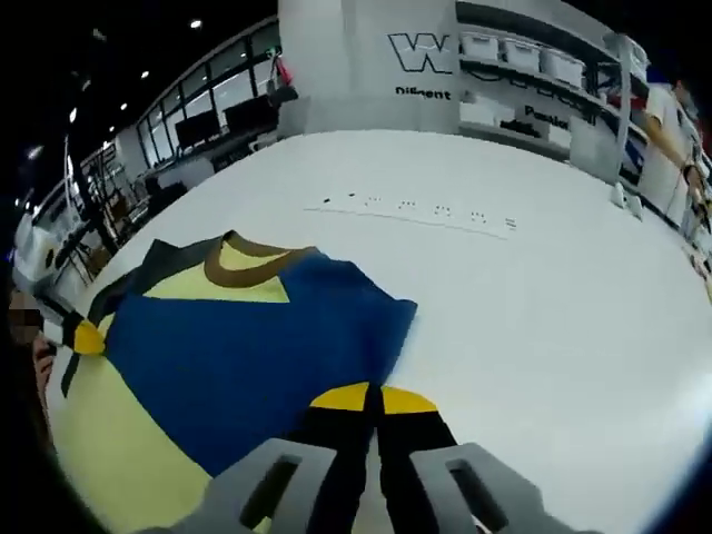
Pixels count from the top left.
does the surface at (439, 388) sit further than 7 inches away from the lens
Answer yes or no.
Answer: No.
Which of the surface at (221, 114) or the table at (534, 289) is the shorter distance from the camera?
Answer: The table at (534, 289) is closer.
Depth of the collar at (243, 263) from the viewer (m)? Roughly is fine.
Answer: Its depth is about 0.20 meters.
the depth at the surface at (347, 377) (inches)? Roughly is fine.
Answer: It's 5 inches away.
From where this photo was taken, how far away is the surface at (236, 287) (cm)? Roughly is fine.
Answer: The surface at (236, 287) sits about 18 centimeters away.
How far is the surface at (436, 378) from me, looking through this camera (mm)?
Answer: That's 123 millimeters.
